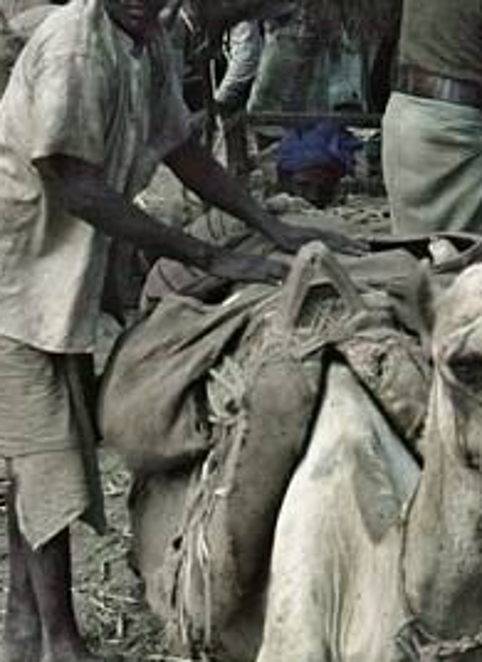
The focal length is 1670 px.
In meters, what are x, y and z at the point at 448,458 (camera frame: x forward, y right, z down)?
(3.18, 0.40, 0.24)

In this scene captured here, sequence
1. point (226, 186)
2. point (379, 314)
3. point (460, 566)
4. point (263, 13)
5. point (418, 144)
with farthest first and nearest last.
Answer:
1. point (263, 13)
2. point (418, 144)
3. point (226, 186)
4. point (379, 314)
5. point (460, 566)

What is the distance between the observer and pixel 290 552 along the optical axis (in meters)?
3.67

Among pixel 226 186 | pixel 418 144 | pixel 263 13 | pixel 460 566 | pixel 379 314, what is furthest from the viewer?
pixel 263 13

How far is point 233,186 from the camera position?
456cm

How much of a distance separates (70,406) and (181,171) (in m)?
0.73

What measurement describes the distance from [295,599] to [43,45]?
1.43m

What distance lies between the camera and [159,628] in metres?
4.77

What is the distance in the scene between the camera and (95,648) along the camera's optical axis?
15.4 ft

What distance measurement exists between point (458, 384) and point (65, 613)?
67.1 inches

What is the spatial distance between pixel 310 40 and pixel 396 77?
3524 mm

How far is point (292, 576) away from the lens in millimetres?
3634

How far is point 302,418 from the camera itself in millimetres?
3745

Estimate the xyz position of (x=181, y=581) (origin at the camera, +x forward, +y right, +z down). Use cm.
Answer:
(414, -14, 61)

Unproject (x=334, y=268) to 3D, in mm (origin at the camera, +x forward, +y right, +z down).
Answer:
(3888, 219, -147)

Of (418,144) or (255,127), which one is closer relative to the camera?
(418,144)

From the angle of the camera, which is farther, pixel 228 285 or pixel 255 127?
pixel 255 127

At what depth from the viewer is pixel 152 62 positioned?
419cm

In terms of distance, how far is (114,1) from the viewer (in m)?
3.98

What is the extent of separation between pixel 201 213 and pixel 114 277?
879mm

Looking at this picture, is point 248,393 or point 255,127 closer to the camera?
point 248,393

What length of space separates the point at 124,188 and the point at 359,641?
133 centimetres

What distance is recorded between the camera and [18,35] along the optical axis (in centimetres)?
763
